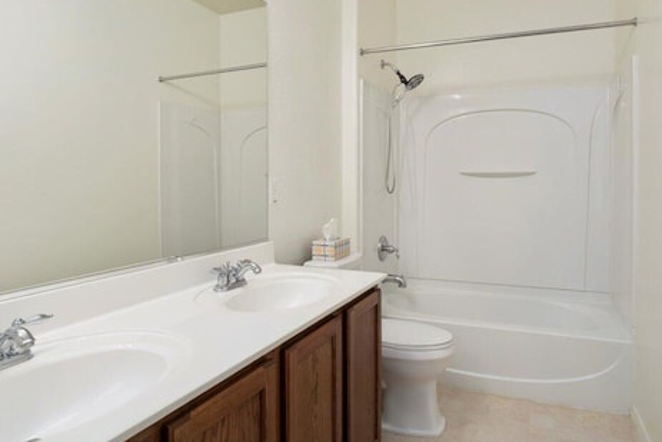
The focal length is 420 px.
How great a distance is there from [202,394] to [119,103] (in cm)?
88

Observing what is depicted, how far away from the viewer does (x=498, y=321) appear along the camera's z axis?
291 cm

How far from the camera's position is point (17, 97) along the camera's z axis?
101 cm

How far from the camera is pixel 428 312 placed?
122 inches

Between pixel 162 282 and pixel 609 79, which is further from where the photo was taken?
pixel 609 79

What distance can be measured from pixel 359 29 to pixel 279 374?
2.19m

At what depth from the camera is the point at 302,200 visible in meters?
2.20

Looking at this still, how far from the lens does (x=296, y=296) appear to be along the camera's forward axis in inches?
65.5

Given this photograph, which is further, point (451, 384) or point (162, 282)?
point (451, 384)

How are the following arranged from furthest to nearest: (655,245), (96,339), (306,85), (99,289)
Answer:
(306,85) > (655,245) > (99,289) > (96,339)

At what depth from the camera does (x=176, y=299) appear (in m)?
1.35

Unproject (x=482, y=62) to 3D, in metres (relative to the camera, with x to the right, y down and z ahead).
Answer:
(1.16, -1.21, 3.03)

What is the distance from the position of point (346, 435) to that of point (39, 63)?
139cm

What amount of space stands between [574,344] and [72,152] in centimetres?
242

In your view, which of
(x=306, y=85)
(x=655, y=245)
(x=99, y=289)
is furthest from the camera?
(x=306, y=85)

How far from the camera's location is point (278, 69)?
195 centimetres

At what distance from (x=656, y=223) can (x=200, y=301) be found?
1786 millimetres

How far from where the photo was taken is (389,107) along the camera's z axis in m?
3.15

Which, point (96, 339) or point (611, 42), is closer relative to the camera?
point (96, 339)

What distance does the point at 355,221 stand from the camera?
260 cm

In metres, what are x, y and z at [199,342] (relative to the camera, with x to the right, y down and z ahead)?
(-0.29, 0.27, 0.98)

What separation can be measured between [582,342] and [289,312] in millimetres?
1807

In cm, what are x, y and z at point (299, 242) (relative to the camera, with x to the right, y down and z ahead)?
(-16, 11, 220)
